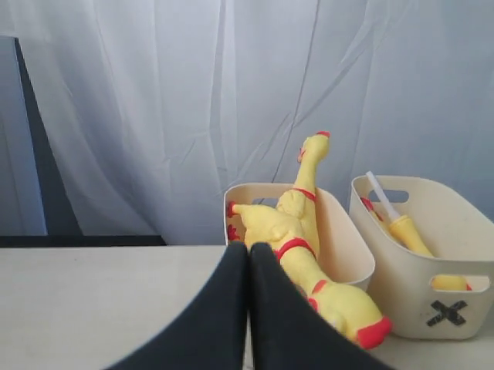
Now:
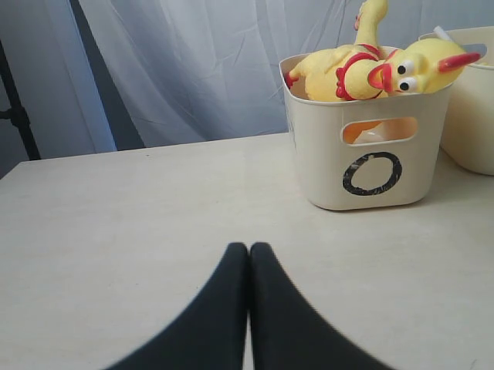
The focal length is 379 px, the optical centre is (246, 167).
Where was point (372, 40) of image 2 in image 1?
[311, 185]
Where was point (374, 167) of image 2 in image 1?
hidden
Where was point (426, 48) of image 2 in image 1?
[349, 306]
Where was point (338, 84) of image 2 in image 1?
hidden
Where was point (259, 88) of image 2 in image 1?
[204, 186]
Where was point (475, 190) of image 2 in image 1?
[386, 352]
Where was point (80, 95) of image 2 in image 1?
[13, 158]
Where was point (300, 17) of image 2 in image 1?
[250, 132]
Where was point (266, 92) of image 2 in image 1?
[210, 191]
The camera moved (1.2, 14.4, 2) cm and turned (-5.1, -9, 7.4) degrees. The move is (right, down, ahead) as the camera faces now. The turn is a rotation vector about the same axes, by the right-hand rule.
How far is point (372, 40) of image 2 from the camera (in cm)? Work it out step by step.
In image 1: (311, 185)
Lens distortion: small
With the camera's turn undone = (311, 185) rotated by (5.1, 9, -7.4) degrees = (374, 138)
Disparity in y = 138 - 40 = 98 px
Pixels from centre = 138 - 167 = -29 px
Depth = (focal length × move down - pixels from centre × move ahead) / disparity = (379 × 14.4 - (-29) × 2) / 98 = (5457.6 - (-58)) / 98 = 5515.6 / 98 = 56.3 cm
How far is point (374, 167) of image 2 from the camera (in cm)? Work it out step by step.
In image 1: hidden, so can't triangulate
Estimated depth ≈ 42.8 cm
